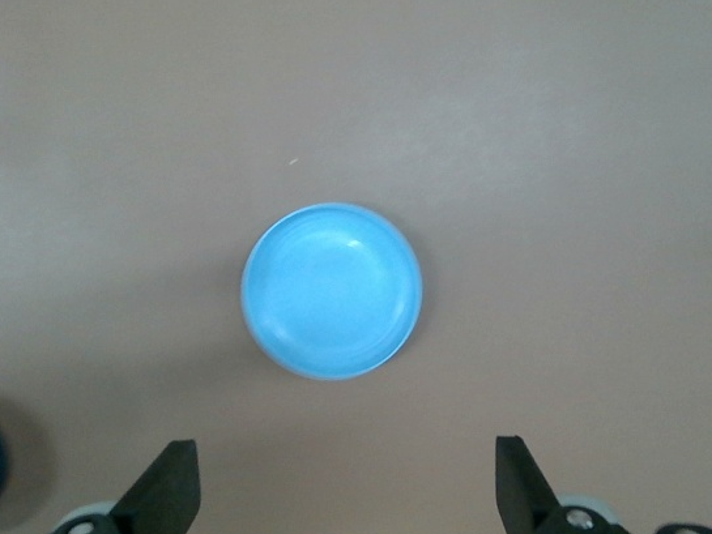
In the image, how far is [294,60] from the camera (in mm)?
551

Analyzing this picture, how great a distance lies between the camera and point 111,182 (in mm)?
578

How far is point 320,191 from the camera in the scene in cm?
56.9

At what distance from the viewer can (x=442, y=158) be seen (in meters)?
0.557

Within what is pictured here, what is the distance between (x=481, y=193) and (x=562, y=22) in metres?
0.203

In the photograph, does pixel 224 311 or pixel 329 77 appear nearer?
pixel 329 77

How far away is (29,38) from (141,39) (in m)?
0.122

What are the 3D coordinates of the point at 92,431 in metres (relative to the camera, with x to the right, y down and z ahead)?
(-0.315, 0.197, 0.618)

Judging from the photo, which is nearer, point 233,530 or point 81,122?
point 81,122

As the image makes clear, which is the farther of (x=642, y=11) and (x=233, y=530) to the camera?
(x=233, y=530)

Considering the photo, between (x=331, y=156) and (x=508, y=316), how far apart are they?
273 mm

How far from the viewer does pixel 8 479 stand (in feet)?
2.065

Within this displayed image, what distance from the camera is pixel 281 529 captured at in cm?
62.4

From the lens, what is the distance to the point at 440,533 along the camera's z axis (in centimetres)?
61.5

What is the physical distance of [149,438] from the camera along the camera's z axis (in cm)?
61.6

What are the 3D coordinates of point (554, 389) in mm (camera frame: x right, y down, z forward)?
(235, 145, 586)

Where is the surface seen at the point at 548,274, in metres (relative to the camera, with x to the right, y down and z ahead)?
(0.220, 0.009, 0.569)

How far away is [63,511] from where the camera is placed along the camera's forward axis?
633 millimetres

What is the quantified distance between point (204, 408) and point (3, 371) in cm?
24.0

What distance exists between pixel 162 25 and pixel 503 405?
0.575 meters

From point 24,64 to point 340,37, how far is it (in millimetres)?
348
